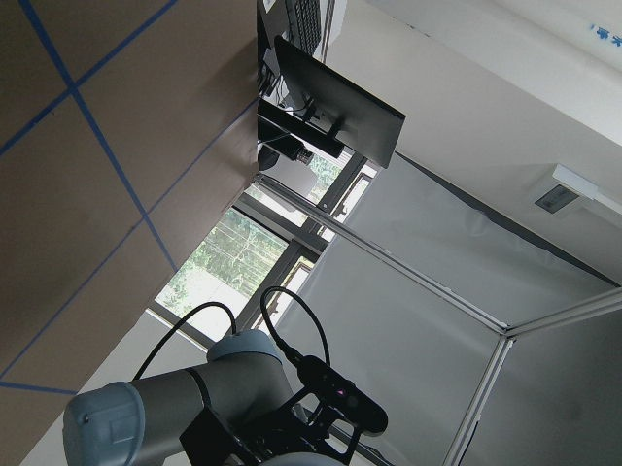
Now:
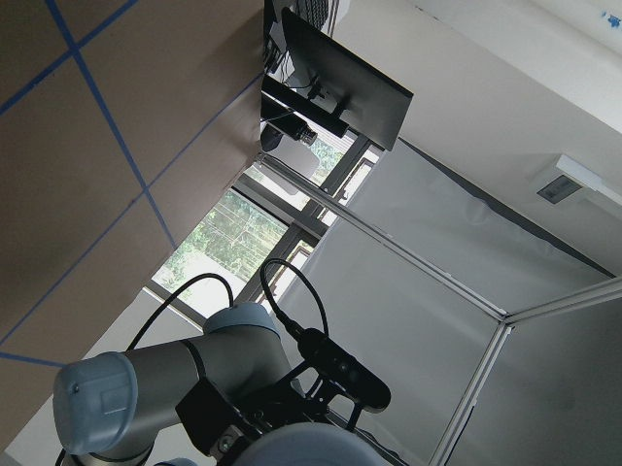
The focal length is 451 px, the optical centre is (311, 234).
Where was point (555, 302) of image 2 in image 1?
[554, 315]
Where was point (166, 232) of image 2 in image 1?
[167, 256]
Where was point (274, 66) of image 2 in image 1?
[269, 89]
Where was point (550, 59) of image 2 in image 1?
[542, 72]
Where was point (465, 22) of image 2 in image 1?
[456, 38]
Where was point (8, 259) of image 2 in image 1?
[10, 291]
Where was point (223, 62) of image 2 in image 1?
[218, 90]
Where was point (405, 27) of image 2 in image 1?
[398, 45]
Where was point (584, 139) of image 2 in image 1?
[579, 149]
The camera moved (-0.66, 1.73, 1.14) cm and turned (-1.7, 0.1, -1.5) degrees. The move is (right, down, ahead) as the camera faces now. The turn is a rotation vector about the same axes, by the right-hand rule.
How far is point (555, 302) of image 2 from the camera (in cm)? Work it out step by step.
In image 1: (554, 315)
Lens distortion: small
Without the rotation = (554, 315) rotated by (1.7, -0.1, 1.5) degrees = (550, 307)
Shift in x = 550 − 555 = -5 px, too small to triangulate
Depth ≈ 114.2 cm
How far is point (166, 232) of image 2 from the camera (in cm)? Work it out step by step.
In image 1: (167, 256)
Lens distortion: small
Without the rotation = (167, 256) rotated by (1.7, -0.1, 1.5) degrees = (166, 239)
Shift in y = 239 − 232 = 7 px, too small to triangulate
Depth ≈ 115.6 cm
